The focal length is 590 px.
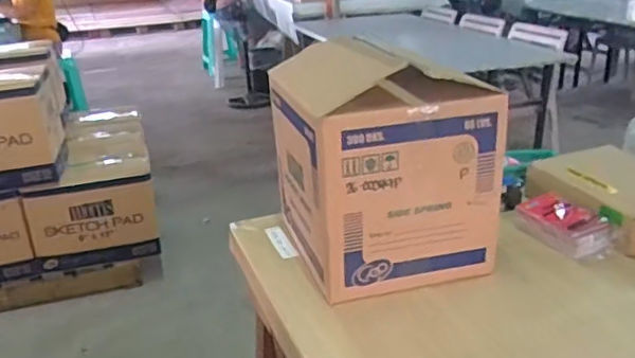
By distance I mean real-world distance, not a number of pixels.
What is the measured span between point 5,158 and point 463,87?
2.298 metres

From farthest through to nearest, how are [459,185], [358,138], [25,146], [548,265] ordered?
[25,146] > [548,265] > [459,185] > [358,138]

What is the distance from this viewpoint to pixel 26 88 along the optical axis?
98.89 inches

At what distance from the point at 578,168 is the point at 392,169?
57.8 cm

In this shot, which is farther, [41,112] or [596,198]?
[41,112]

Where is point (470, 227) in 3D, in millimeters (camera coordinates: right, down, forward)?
(250, 79, 964)

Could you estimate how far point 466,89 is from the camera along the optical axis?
885 mm

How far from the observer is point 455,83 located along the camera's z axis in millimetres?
882

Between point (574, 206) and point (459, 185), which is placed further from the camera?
point (574, 206)

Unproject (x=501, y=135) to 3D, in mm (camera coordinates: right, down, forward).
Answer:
(284, -68, 912)

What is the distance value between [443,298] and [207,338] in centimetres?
196.8

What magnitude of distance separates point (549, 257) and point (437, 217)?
0.268 m

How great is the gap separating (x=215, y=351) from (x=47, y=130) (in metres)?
1.247

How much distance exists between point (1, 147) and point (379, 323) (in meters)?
2.237

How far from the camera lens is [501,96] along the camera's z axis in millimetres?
888

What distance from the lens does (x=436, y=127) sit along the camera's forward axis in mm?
877

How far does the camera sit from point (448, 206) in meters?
0.933

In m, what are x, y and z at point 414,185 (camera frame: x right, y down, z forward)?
(0.148, 0.011, 0.905)

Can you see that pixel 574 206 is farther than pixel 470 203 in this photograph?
Yes

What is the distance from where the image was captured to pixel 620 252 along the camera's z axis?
3.496 ft

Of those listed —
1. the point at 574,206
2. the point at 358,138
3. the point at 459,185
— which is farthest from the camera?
the point at 574,206

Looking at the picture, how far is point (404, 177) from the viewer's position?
894 millimetres

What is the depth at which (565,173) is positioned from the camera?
125.8cm
